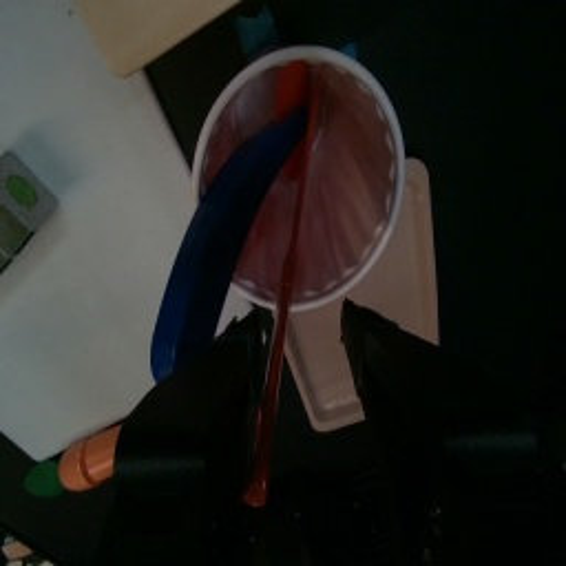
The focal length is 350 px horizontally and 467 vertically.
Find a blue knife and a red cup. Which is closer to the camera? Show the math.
Blue knife: at (217, 248), depth: about 13.9 cm
Red cup: at (332, 189), depth: about 20.9 cm
Comparison: 13.9 < 20.9
Answer: blue knife
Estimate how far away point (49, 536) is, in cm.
41.5
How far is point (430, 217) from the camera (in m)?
0.271
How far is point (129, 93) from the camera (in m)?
0.207
